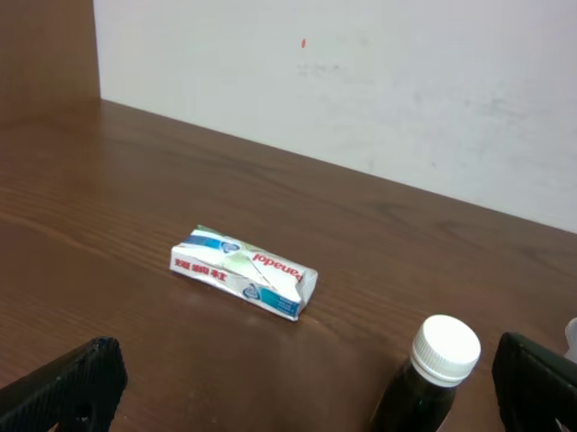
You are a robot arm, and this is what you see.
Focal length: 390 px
Input: The white cap sideways from the fingers: how far? [millimetres] Just the number. Count right as positive.
Output: +69
Input: if the hand moves 100 mm straight ahead, does it still fall short of the bottle
(yes/no)
Output: no
Input: Should the end effector go left or right so it's aligned with the bottle?
Output: right
